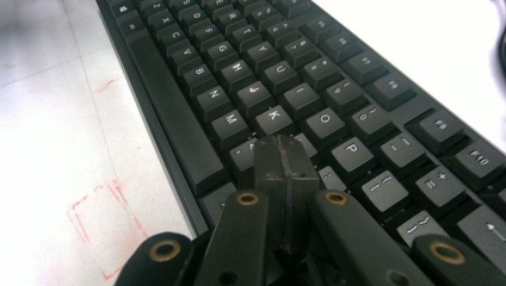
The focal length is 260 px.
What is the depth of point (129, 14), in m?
0.18
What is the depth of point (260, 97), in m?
0.13
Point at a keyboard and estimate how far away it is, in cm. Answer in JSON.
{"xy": [248, 69], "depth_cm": 14.1}
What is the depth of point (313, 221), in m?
0.07
